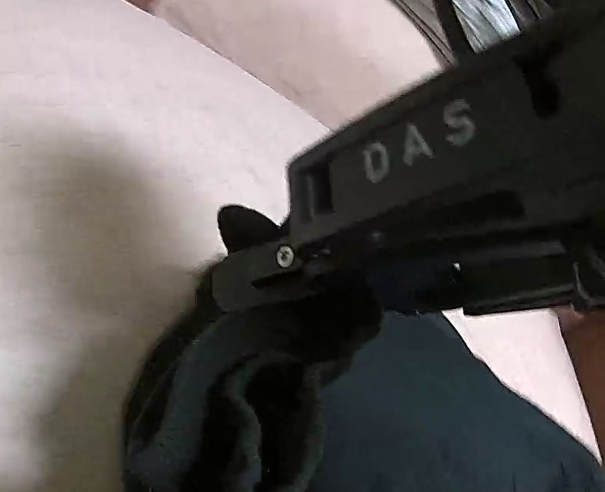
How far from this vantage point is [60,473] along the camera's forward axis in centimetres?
13.0

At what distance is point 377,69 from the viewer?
1.815 ft

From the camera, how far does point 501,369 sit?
45.2cm

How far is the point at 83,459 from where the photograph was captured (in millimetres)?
139

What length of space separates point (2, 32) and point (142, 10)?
24.7cm

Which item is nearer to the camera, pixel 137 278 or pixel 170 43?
pixel 137 278

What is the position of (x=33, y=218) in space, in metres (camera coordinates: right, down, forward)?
(-0.122, -0.017, 0.192)

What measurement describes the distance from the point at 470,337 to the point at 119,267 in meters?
0.348

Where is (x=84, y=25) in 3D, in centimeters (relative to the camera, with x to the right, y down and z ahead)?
(-17.7, -20.2, 35.0)

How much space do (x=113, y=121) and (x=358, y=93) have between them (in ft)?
1.173

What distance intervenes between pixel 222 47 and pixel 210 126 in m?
0.221

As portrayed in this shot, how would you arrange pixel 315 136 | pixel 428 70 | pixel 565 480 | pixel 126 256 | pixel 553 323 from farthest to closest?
pixel 553 323, pixel 428 70, pixel 315 136, pixel 565 480, pixel 126 256

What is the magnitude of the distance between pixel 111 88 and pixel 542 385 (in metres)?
0.574

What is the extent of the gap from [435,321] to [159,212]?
225 millimetres

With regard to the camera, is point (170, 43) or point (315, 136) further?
point (315, 136)

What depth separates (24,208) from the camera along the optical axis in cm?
19.2

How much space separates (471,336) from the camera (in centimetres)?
44.0

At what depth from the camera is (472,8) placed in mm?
501

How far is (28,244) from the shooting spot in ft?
0.596

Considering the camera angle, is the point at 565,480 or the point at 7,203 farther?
the point at 565,480

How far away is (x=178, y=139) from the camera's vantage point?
315 millimetres

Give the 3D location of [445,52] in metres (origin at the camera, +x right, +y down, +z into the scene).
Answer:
(0.190, -0.255, 0.561)

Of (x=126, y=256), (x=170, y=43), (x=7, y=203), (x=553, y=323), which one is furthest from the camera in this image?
(x=553, y=323)
